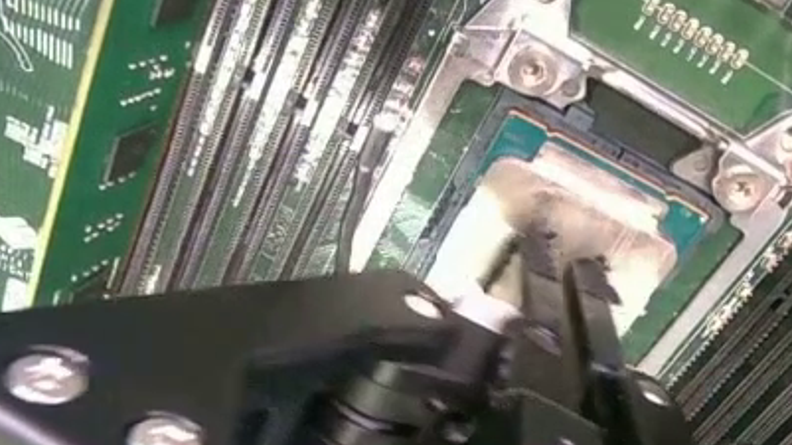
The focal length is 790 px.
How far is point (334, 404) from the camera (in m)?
0.105
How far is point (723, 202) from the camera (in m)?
0.152
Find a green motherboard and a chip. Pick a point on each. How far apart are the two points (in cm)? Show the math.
Green motherboard: at (151, 82), depth ~ 12.9 cm
Chip: at (133, 147), depth ~ 13.6 cm
Difference in the image plane ~ 1.1 cm
Depth difference = 13.6 - 12.9 = 0.7 cm
Straight-line distance = sqrt(difference in the image plane**2 + depth difference**2) = sqrt(1.1**2 + 0.7**2) = 1.3 cm
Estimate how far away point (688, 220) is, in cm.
15.5
